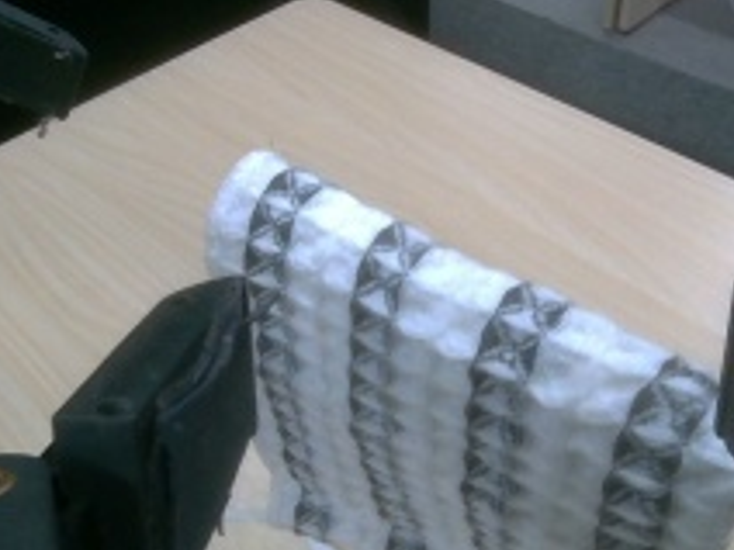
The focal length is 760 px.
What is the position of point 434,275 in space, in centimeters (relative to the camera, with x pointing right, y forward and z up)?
(1.5, 16.3, 0.0)

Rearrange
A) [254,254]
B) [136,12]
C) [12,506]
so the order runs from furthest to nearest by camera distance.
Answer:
[136,12], [254,254], [12,506]

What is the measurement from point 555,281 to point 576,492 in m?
0.273

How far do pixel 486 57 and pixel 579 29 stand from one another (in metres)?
0.245

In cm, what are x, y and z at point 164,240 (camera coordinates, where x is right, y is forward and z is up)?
(-12.3, 47.3, 2.1)

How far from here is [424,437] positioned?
0.182 meters

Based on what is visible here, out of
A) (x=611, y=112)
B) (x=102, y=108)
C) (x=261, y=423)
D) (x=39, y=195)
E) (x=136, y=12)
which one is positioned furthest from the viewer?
(x=611, y=112)

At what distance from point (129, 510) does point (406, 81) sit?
1.737ft

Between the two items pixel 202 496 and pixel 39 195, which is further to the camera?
pixel 39 195

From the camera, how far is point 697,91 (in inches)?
61.14

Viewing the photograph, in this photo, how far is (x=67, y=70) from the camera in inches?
8.43

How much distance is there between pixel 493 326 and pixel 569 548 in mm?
58

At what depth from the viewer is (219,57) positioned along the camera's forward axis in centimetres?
61.8

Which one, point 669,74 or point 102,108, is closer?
point 102,108

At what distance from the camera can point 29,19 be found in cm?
21.4

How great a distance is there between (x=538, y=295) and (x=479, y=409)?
2.8cm

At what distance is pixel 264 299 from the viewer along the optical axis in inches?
7.73

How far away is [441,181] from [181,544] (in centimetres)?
42.5

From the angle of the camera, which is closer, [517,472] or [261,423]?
[517,472]

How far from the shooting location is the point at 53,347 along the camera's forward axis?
422 mm

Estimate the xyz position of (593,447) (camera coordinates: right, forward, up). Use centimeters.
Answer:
(4.4, 14.4, -3.4)

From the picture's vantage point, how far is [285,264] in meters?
0.183

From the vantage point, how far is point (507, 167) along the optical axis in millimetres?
488
